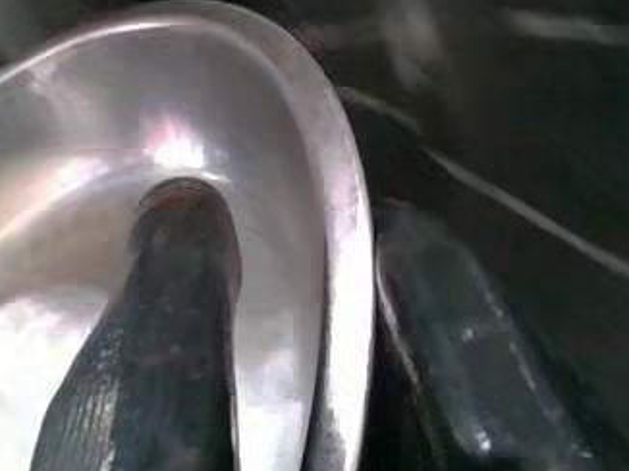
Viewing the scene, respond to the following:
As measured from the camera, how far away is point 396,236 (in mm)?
84

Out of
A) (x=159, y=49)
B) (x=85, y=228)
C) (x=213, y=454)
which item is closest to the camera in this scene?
(x=213, y=454)

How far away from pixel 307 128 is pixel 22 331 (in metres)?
0.106

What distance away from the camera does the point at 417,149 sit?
0.651 feet

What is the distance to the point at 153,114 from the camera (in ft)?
0.553

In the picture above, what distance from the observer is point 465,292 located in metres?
0.076

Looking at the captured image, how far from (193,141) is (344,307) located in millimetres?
90

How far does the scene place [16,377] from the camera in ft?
0.555

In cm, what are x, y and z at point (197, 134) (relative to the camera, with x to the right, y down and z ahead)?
(-2.4, -2.1, 15.8)

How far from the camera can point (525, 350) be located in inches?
2.70

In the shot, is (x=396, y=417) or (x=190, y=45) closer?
(x=396, y=417)

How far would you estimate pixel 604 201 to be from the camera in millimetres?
171

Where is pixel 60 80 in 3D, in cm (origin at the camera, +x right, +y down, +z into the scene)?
(-6.3, -3.9, 18.3)

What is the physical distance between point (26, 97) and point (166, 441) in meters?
0.153

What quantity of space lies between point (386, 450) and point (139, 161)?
119mm

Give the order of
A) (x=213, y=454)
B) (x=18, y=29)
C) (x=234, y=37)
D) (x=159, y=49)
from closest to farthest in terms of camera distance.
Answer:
(x=213, y=454)
(x=234, y=37)
(x=159, y=49)
(x=18, y=29)

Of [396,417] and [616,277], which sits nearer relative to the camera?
[396,417]

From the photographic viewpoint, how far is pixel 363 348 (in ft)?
0.242

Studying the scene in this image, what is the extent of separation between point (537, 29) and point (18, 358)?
0.535ft

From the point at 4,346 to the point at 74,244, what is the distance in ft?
0.096

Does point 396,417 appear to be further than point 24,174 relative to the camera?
No

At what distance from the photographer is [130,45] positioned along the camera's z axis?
165 mm

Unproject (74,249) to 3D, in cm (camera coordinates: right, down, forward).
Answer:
(-5.8, 0.4, 18.0)
